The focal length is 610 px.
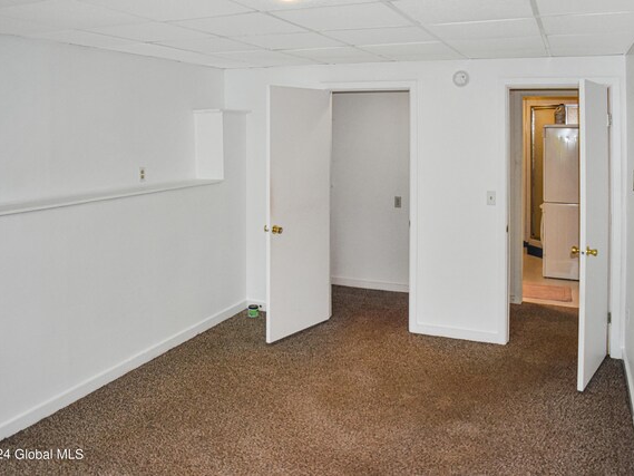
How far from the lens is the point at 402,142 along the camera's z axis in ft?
20.2

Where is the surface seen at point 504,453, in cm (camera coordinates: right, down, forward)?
(92, 106, 297)

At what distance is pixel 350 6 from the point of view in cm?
268

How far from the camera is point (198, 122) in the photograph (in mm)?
4957

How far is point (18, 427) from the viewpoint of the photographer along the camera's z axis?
3260 millimetres

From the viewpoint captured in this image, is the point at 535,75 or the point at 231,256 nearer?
the point at 535,75

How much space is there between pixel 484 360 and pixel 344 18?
2550 mm

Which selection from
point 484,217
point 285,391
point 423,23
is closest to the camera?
point 423,23

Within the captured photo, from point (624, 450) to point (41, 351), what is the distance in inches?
122

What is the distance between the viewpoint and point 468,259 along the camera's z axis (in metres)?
4.66

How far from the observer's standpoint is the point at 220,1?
2.59 m

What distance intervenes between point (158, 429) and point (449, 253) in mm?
2537

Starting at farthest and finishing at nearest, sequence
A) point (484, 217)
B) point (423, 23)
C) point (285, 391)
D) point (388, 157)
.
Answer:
point (388, 157) → point (484, 217) → point (285, 391) → point (423, 23)

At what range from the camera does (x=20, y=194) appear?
132 inches

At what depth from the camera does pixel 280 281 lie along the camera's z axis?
15.2 feet

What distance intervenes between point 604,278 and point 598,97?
3.96ft

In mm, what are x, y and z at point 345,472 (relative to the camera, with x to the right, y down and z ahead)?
(135, 1088, 2826)

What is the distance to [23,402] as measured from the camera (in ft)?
10.8

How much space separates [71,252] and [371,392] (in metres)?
1.98

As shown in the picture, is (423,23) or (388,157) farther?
(388,157)

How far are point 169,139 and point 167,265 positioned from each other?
0.96 metres

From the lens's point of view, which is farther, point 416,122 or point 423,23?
point 416,122

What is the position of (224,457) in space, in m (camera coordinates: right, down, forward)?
(-0.45, 1.07, 2.97)
